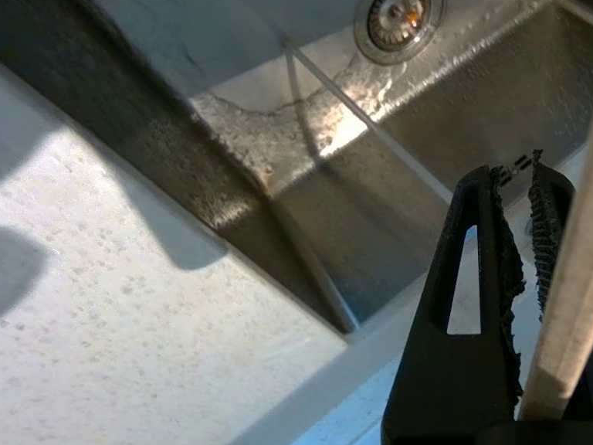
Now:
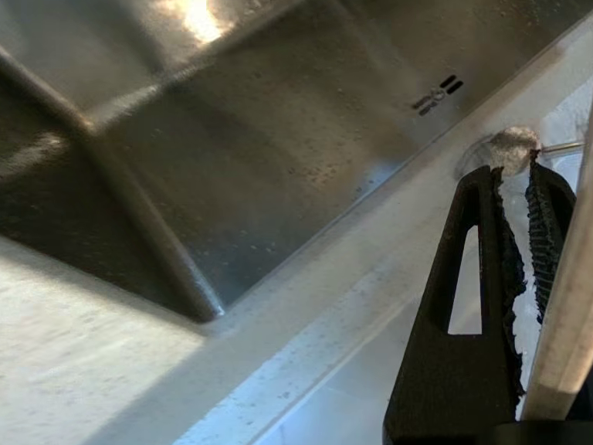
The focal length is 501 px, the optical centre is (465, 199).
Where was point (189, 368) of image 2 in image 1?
[336, 365]
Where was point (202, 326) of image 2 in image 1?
[345, 336]
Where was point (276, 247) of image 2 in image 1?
[394, 282]
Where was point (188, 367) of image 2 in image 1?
[335, 364]
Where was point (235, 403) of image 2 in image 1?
[359, 397]
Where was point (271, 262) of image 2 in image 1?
[391, 293]
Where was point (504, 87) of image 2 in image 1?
[564, 164]
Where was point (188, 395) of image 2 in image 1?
[331, 386]
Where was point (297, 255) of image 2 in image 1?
[409, 288]
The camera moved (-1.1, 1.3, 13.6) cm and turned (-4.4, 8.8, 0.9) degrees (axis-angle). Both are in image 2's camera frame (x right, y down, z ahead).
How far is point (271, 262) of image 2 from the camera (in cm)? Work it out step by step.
In image 1: (391, 293)
Lens distortion: small
Without the rotation = (391, 293) rotated by (4.4, -8.8, -0.9) degrees = (312, 258)
Shift in x = 312 - 271 = 41 px
Pixels from centre = 312 - 465 = -153 px
Depth = (focal length * move right - pixels from centre * move ahead) / shift = (501 * (-1.1) - (-153) * 13.6) / 41 = (-551.1 - (-2080.8)) / 41 = 1529.7 / 41 = 37.3 cm
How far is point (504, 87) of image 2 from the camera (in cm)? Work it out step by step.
In image 1: (564, 164)
Lens distortion: small
Without the rotation = (564, 164) rotated by (4.4, -8.8, -0.9) degrees = (485, 125)
Shift in y = 125 - 87 = 38 px
Pixels from centre = 125 - 199 = -74 px
Depth = (focal length * move down - pixels from centre * move ahead) / shift = (501 * 1.3 - (-74) * 13.6) / 38 = (651.3 - (-1006.4)) / 38 = 1657.7 / 38 = 43.6 cm
